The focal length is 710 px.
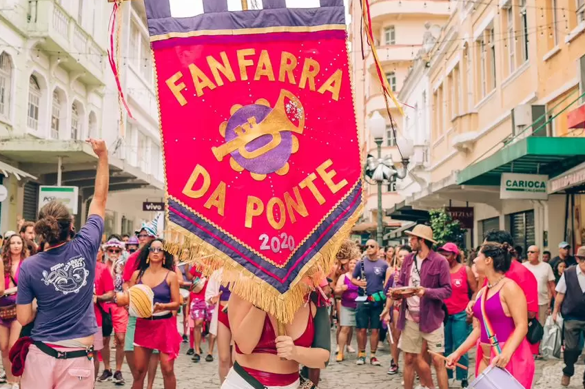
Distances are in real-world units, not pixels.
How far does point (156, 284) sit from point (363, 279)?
4.79 m

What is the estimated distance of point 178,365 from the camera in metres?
10.5

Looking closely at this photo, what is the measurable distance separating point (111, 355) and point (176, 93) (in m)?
9.20

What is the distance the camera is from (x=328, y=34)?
11.6ft

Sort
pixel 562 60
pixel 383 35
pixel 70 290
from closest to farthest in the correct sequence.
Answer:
pixel 70 290 → pixel 562 60 → pixel 383 35

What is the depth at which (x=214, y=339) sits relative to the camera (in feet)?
36.5

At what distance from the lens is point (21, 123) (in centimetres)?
1783

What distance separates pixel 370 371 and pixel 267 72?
7.78 metres

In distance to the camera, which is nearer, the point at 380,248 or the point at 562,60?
the point at 380,248

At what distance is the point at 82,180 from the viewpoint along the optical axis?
20.9m

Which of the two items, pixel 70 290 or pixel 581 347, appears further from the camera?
pixel 581 347

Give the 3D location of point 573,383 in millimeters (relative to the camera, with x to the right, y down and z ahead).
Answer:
(3630, 2468, 9666)

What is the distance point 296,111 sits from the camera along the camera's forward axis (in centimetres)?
352

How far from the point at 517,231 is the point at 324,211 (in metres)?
17.8

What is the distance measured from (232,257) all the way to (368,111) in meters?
37.1

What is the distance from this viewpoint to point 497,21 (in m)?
20.4

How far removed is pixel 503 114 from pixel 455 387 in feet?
39.3

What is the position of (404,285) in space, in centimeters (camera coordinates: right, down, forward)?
(133, 110, 873)

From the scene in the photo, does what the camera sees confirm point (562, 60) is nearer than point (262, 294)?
No

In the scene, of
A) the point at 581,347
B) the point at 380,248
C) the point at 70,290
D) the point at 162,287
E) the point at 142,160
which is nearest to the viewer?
the point at 70,290

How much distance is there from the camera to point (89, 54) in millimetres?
21717

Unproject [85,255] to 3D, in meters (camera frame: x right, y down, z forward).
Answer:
(-1.40, 0.41, 4.67)

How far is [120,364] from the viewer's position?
9.00 metres
